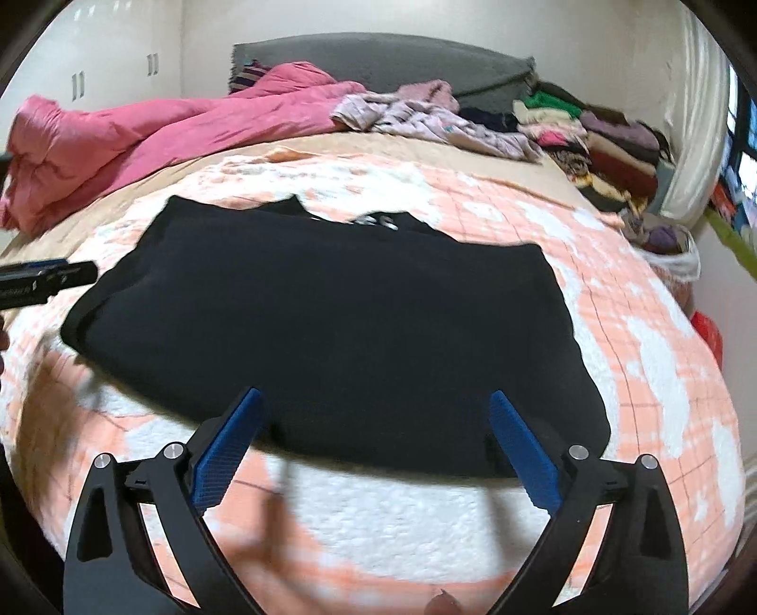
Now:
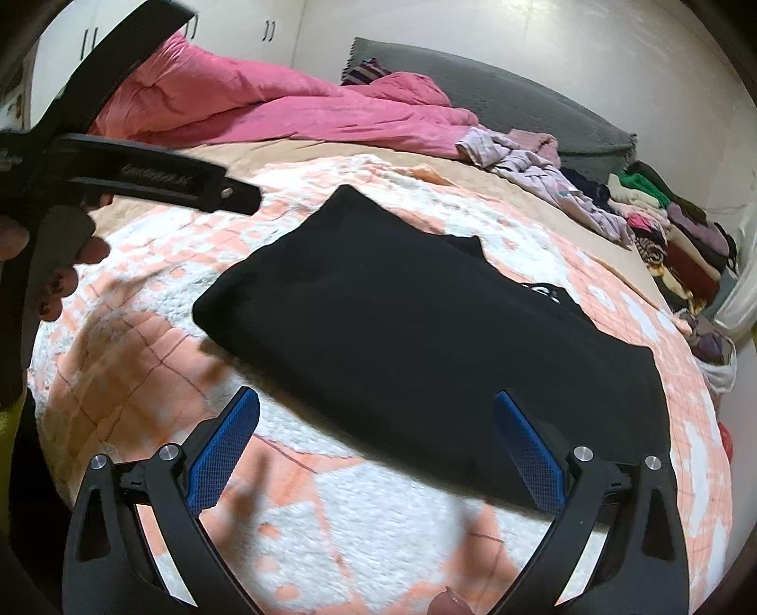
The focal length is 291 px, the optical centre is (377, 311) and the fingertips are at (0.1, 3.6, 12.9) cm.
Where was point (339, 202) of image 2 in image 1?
[167, 213]
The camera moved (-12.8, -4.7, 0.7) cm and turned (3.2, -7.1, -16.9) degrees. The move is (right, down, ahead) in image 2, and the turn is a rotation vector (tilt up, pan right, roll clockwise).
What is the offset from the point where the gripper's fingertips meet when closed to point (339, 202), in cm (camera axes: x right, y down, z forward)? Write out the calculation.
Match in image 1: (167, 213)
Lens distortion: too large to triangulate
Depth by eye ≈ 27.6 cm
Right of the camera ≈ -3.8 cm
Down from the camera ≈ -10.9 cm
Offset = (right, down, depth) - fingertips = (-3.8, -10.9, 27.6) - (0.1, 3.6, 12.9) = (-3.9, -14.5, 14.7) cm
Would closing now pinch that exact spot? no
